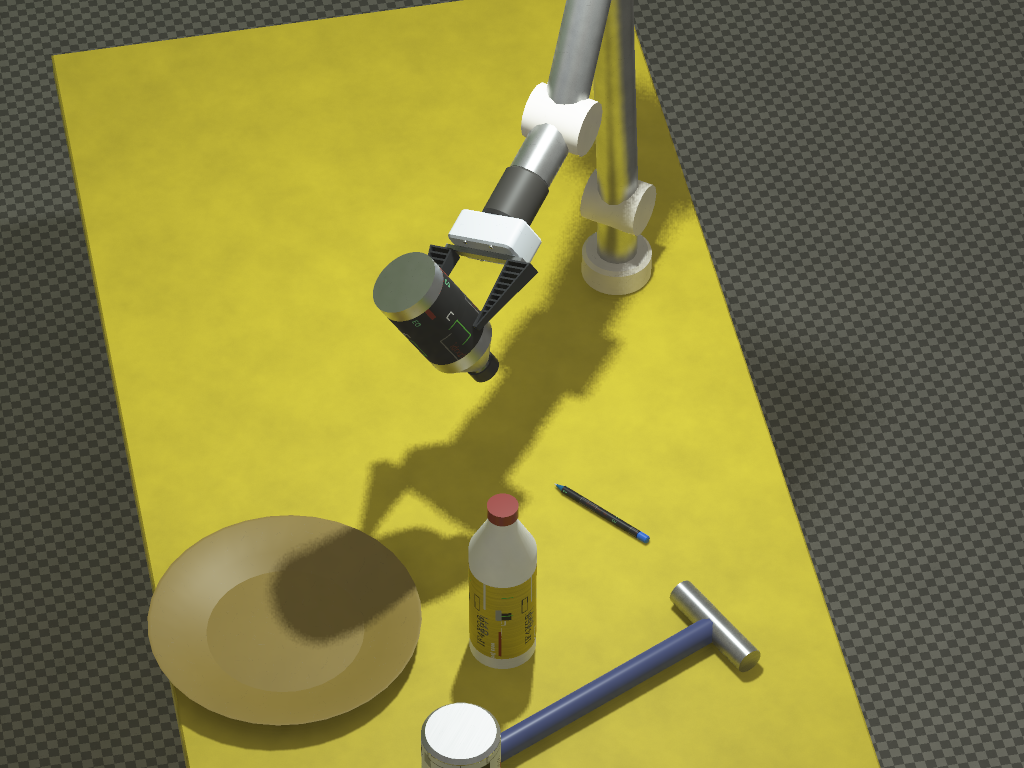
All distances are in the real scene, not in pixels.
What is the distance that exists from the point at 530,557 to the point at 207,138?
82.1 centimetres

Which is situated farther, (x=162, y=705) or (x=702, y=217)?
(x=702, y=217)

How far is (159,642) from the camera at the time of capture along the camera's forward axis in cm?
413.4

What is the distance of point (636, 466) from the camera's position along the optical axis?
4.320 metres

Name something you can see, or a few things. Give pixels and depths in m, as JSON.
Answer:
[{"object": "plate", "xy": [284, 620], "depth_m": 4.175}, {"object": "pen", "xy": [603, 513], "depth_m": 4.267}]

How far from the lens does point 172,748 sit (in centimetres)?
510.7

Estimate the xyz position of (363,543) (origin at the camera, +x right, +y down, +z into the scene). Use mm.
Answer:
(-147, 158, 4222)

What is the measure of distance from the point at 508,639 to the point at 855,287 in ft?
5.385

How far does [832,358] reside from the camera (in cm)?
555.0

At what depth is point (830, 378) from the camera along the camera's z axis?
18.128 feet

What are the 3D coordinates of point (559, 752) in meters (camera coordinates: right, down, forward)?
(0.045, 0.351, 4.069)

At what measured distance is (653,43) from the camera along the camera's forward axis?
5.965m

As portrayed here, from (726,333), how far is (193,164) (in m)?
0.622

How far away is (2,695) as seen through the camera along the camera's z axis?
5.163 meters

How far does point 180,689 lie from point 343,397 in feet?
1.412

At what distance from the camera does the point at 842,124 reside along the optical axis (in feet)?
19.203

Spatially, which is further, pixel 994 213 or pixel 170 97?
pixel 994 213

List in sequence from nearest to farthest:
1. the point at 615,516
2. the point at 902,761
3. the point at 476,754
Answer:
1. the point at 476,754
2. the point at 615,516
3. the point at 902,761
